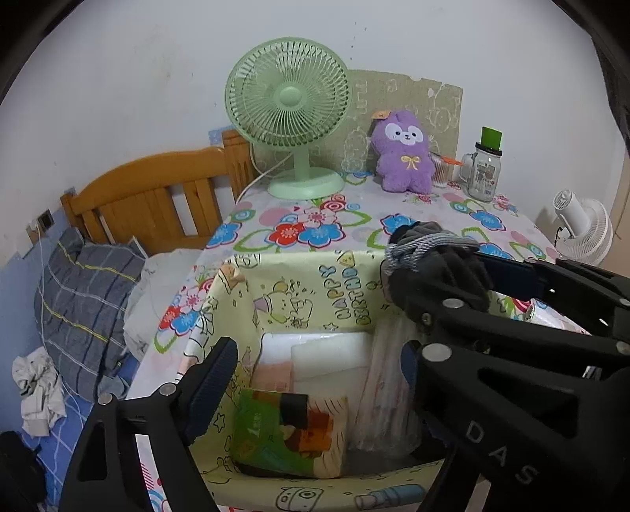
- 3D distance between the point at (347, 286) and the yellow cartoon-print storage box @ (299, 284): 0.036 m
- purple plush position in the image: (404, 152)
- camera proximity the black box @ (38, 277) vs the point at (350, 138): Not visible
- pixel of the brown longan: Not in view
